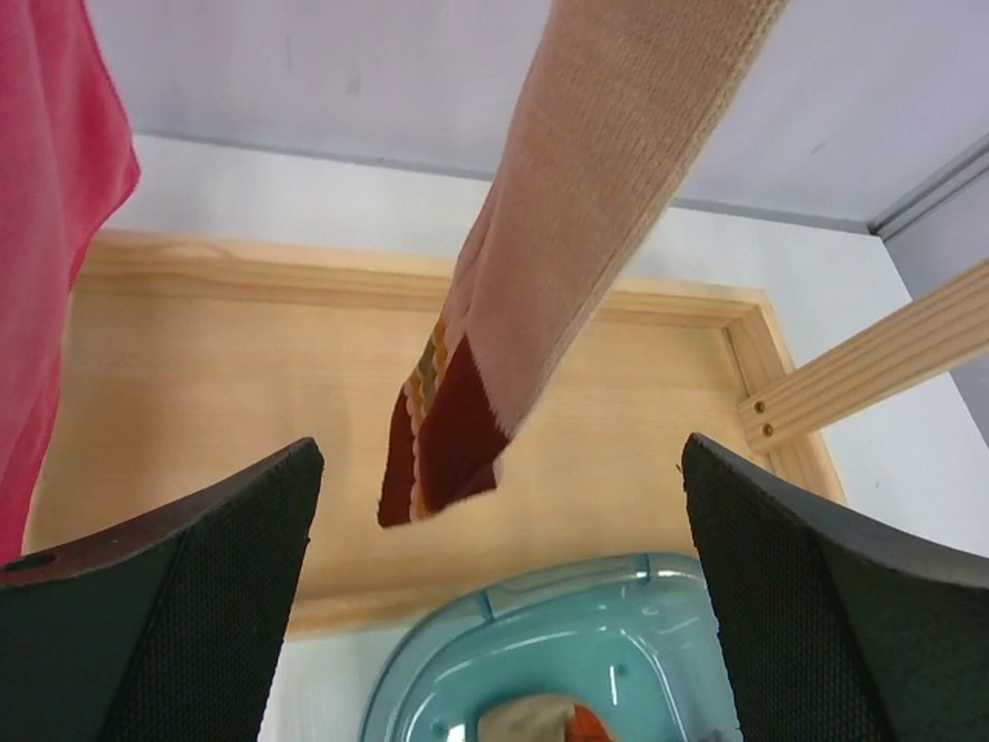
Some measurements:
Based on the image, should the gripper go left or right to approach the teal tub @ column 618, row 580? right
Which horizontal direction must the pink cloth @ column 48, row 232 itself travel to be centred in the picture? right
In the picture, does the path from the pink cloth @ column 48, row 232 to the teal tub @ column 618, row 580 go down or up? down
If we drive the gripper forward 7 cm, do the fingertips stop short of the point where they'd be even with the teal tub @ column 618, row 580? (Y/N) N
